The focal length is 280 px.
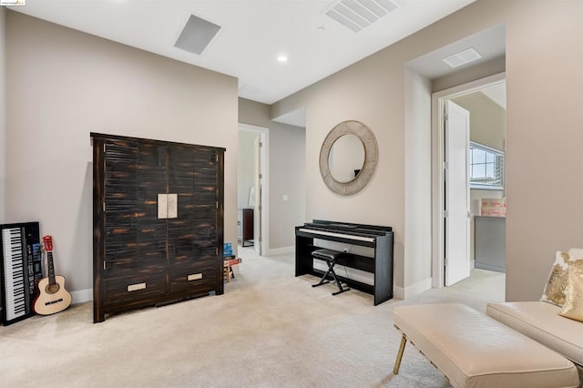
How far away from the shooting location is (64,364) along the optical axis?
1.95 metres

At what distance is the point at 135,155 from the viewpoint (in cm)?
281

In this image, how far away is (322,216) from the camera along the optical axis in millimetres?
4289

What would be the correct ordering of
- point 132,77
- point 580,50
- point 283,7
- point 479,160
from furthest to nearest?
point 479,160, point 132,77, point 283,7, point 580,50

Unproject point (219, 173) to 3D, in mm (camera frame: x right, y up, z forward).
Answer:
(-849, 243, 3350)

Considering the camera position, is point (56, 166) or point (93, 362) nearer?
point (93, 362)

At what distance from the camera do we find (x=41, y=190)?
2908mm

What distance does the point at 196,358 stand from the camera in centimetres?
204

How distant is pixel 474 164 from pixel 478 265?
1.82m

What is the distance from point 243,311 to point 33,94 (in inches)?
121

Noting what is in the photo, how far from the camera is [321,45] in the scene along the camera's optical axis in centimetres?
336

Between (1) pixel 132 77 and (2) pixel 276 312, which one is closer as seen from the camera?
(2) pixel 276 312

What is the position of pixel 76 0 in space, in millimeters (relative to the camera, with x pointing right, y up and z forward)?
(-1988, 1786, 2604)

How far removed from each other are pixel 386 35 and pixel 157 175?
293 centimetres

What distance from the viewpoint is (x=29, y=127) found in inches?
112

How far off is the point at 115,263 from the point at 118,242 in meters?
0.20

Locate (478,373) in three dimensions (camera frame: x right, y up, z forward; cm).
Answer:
(80, -77, 121)

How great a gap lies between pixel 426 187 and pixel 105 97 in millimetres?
4039

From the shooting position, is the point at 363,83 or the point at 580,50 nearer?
the point at 580,50

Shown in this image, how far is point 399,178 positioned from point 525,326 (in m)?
1.94

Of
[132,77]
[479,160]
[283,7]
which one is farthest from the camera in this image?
[479,160]

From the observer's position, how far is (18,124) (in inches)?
110

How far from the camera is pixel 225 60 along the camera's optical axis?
12.3 feet
